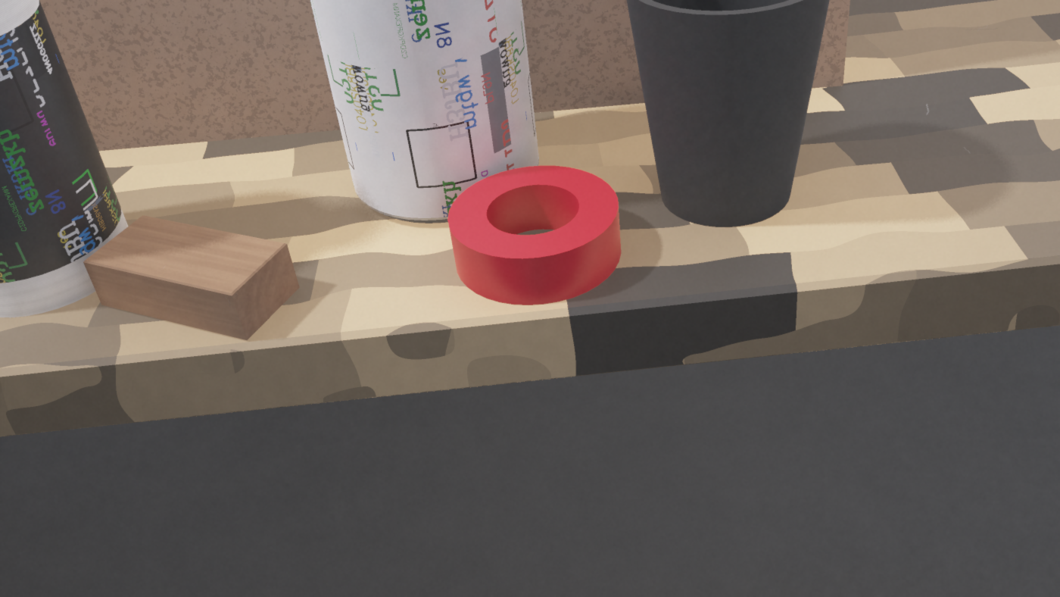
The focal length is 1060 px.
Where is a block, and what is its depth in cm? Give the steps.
Position in the image: (194, 276)
Endpoints: (90, 256), (290, 296)
Span in the image = √((290 − 90)² + (296 − 256)²) = 204 px
Physical span ≈ 7.0 cm
Depth = focal length × physical span / span in the image = 1060 × 7.0 / 204 = 36.4 cm
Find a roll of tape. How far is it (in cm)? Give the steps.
Position in the image: (537, 257)
Endpoints: (452, 249), (618, 221)
Span in the image = √((618 − 452)² + (249 − 221)²) = 168 px
Physical span ≈ 5.6 cm
Depth = focal length × physical span / span in the image = 1060 × 5.6 / 168 = 35.3 cm
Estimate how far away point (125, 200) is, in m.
0.437
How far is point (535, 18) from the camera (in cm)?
43.6
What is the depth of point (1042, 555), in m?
1.010
